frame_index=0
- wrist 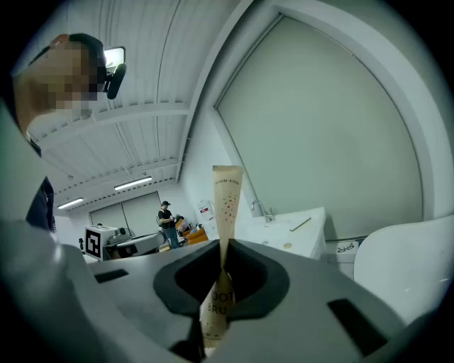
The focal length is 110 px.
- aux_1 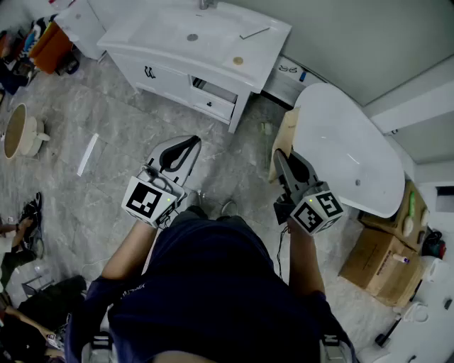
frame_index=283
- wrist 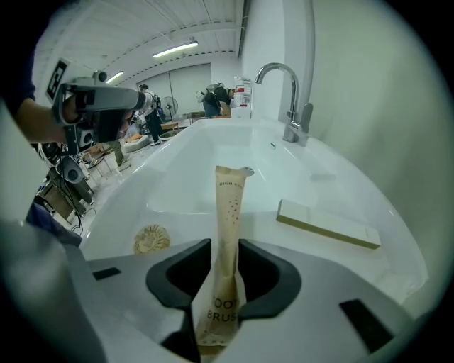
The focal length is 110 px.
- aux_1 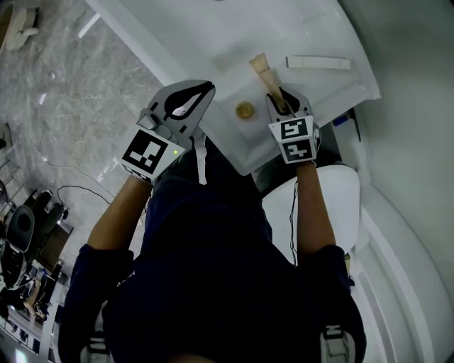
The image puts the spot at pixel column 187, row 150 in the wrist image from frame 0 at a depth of 257.0cm.
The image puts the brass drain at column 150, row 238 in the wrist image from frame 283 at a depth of 10.5cm.
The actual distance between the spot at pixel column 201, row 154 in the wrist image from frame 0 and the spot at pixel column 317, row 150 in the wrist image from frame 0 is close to 180.2cm.
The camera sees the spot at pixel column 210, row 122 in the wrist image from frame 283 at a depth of 67.4cm.
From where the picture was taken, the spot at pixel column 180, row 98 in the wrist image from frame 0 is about 139.3cm away.
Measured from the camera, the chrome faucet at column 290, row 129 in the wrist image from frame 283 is 32.6cm away.
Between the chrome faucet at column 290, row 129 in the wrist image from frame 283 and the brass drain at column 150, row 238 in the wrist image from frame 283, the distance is 46.7cm.
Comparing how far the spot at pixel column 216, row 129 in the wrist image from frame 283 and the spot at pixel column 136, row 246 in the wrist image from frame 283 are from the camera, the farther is the spot at pixel column 216, row 129 in the wrist image from frame 283.
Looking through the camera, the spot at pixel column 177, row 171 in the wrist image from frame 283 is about 28.6cm away.
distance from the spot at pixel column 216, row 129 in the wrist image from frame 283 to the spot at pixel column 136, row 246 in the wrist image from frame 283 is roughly 65.5cm
